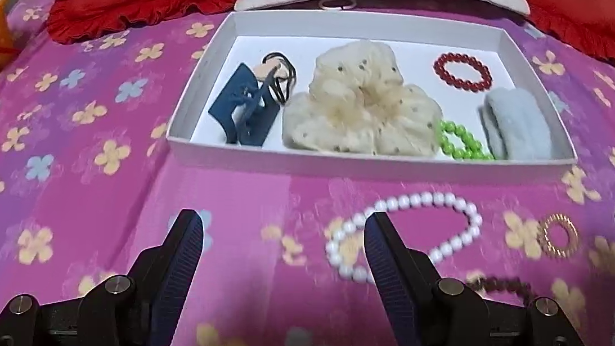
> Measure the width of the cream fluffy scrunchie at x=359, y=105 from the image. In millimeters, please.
111
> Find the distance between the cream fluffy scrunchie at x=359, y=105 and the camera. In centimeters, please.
27.2
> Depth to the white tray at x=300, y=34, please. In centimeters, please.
40.0
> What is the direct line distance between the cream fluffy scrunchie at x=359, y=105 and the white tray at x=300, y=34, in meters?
0.165
